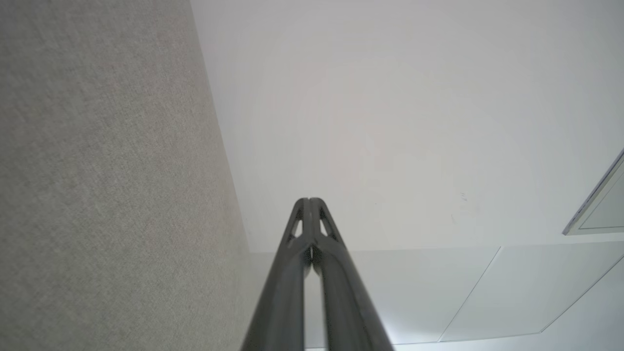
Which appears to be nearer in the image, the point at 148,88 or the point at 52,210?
the point at 52,210

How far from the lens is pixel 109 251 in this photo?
0.542ft

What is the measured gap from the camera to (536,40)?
41.2cm

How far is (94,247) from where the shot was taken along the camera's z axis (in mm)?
153

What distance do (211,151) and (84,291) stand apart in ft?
0.74

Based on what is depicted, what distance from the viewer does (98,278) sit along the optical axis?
156 millimetres

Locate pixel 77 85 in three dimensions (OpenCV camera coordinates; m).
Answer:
(-0.146, -0.050, 0.145)

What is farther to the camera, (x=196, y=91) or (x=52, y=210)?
(x=196, y=91)

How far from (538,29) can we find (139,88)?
0.61 m

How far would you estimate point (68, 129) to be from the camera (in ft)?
0.46

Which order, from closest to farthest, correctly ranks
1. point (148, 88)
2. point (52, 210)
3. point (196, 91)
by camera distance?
point (52, 210)
point (148, 88)
point (196, 91)

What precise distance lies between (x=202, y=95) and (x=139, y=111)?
14.1 cm

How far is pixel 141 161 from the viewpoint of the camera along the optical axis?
0.20 meters

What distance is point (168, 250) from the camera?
23.2 centimetres

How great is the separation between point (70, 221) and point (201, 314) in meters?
0.22

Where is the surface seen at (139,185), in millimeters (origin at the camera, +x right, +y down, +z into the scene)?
(-141, 16, 196)

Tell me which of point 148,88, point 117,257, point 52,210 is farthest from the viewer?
point 148,88

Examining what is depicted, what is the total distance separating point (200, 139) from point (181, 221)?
10.9cm

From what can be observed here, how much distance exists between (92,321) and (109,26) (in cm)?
20.8

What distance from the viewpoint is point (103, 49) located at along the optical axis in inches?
6.47

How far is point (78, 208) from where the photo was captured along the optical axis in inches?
5.64

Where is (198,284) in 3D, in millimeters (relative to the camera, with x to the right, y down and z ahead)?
(-137, 146, 290)
